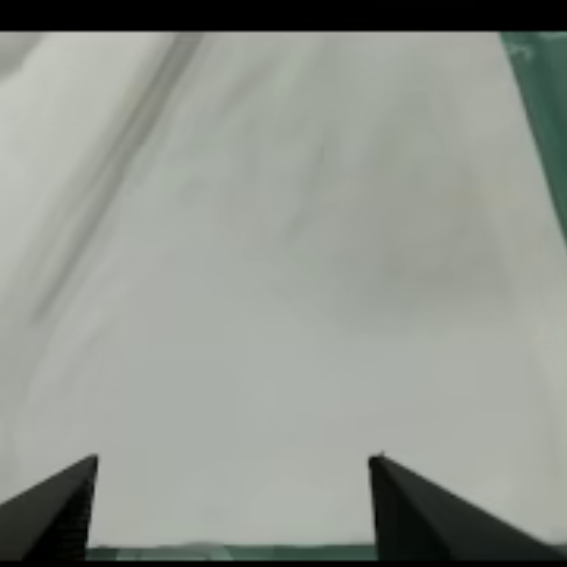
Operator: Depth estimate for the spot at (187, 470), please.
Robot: 348 mm.
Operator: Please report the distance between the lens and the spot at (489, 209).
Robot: 240 mm.
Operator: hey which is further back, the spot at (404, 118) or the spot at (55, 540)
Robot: The spot at (404, 118).
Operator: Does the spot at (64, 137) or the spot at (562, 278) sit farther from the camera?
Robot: The spot at (64, 137).
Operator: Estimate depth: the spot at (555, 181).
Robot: 227 mm.
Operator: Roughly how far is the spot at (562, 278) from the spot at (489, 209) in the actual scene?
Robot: 31 mm.
